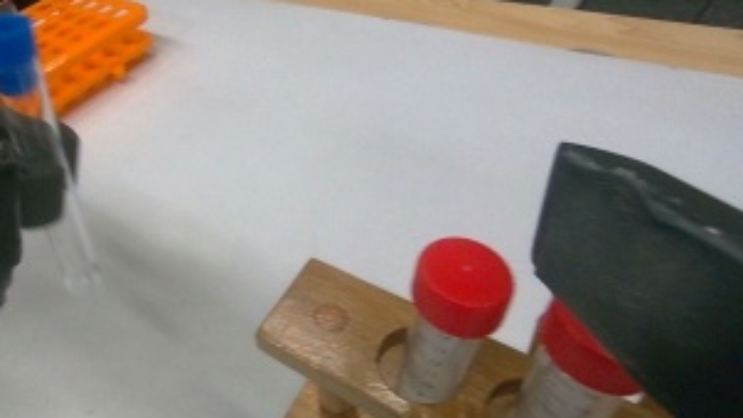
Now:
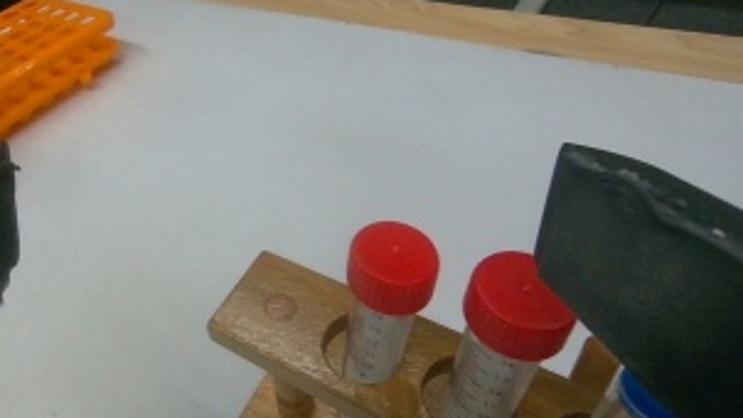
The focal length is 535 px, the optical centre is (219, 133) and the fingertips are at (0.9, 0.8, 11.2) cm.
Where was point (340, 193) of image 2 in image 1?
[380, 196]
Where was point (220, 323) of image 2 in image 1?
[268, 332]
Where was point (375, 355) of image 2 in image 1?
[436, 375]
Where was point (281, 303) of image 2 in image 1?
[332, 314]
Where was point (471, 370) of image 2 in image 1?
[544, 397]
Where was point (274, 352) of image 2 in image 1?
[326, 366]
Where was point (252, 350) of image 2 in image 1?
[302, 362]
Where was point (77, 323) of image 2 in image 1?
[109, 320]
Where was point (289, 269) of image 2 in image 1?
[338, 278]
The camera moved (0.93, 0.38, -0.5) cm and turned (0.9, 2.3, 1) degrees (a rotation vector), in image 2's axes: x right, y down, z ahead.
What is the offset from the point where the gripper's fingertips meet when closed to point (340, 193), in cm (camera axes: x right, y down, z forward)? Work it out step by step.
In image 1: (380, 196)
Lens distortion: small
Corrected for the turn = (380, 196) rotated by (-0.9, -2.3, -1) degrees = (358, 201)
Parallax in x = 358 - 340 = 18 px
Pixels from centre = 358 - 219 = 139 px
Depth = (focal length × move right - pixels from centre × move ahead) / parallax = (535 × 0.93 - 139 × (-0.5)) / 18 = (497.55 - (-69.5)) / 18 = 567.05 / 18 = 31.5 cm
Right of the camera = (x - centre x) × depth / focal length = (340 - 219) × 31.5 / 535 = 7.1 cm
Down from the camera = (y - centre y) × depth / focal length = (193 - 133) × 31.5 / 535 = 3.5 cm
Offset = (right, down, depth) - fingertips = (7.1, 3.5, 31.5) - (0.9, 0.8, 11.2) = (6.2, 2.7, 20.3) cm
Between the fingers? no
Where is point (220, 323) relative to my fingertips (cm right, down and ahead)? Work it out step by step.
In image 1: (268, 332)
Lens distortion: small
Corrected for the turn = (268, 332) rotated by (-0.9, -2.3, -1) degrees = (250, 340)
Parallax in x = 250 - 220 = 30 px
Pixels from centre = 250 - 219 = 31 px
Depth = (focal length × move right - pixels from centre × move ahead) / parallax = (535 × 0.93 - 31 × (-0.5)) / 30 = (497.55 - (-15.5)) / 30 = 513.05 / 30 = 17.1 cm
Right of the camera = (x - centre x) × depth / focal length = (220 - 219) × 17.1 / 535 = 0.0 cm
Down from the camera = (y - centre y) × depth / focal length = (323 - 133) × 17.1 / 535 = 6.1 cm
Offset = (right, down, depth) - fingertips = (0.0, 6.1, 17.1) - (0.9, 0.8, 11.2) = (-0.9, 5.3, 5.9) cm
Between the fingers? no
